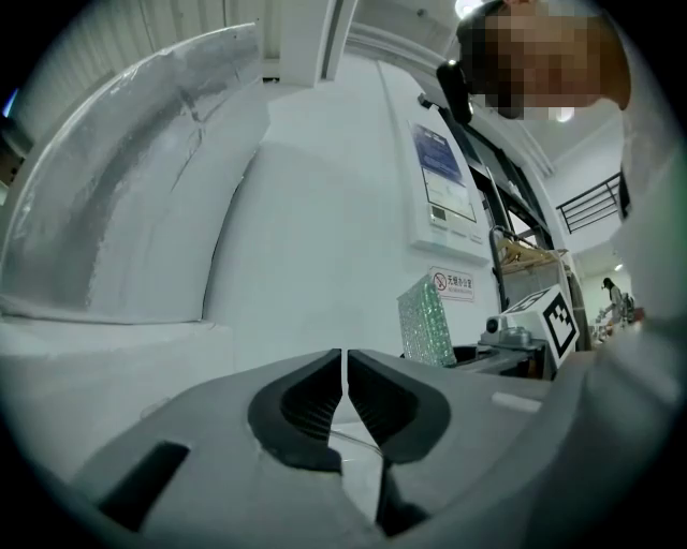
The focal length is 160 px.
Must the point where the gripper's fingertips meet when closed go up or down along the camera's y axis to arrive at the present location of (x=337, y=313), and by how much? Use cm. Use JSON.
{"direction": "down", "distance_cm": 5.6}

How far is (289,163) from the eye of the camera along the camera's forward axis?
49.4 cm

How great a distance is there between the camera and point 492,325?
0.151m

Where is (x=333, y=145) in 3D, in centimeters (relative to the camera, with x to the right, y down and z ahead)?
(-4.8, -52.1, 56.2)

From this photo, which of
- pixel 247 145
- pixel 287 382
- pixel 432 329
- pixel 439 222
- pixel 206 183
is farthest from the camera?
pixel 439 222

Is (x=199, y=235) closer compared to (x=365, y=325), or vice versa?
(x=199, y=235)

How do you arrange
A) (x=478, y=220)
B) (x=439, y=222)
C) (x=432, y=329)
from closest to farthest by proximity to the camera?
(x=432, y=329)
(x=439, y=222)
(x=478, y=220)

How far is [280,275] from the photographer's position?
0.406 m

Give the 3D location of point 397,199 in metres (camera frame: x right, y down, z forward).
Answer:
(0.199, -0.274, 0.567)

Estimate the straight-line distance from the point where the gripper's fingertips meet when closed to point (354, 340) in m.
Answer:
0.332

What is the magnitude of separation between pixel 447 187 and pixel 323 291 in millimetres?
713

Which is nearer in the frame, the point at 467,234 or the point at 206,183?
the point at 206,183

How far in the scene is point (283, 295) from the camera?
39.6 cm

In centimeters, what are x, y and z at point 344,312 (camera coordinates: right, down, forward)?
(-0.3, 10.8, 42.5)

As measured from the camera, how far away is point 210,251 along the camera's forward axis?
0.311 metres

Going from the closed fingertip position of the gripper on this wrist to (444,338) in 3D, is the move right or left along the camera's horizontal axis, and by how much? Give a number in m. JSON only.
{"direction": "right", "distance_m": 0.071}

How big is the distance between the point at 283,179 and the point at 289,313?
1.392ft

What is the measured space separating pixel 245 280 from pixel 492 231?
3.526ft

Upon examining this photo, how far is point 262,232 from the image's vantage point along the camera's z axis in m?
0.419

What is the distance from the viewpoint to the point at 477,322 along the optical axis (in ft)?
1.773

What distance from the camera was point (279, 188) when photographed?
46.3 centimetres

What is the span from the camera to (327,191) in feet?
1.644

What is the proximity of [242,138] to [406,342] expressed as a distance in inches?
22.53

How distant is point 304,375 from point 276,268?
0.377 metres

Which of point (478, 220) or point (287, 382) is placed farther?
point (478, 220)

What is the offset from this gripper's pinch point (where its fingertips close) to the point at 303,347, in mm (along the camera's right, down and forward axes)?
(-112, 136, 267)

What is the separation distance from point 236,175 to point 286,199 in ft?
0.523
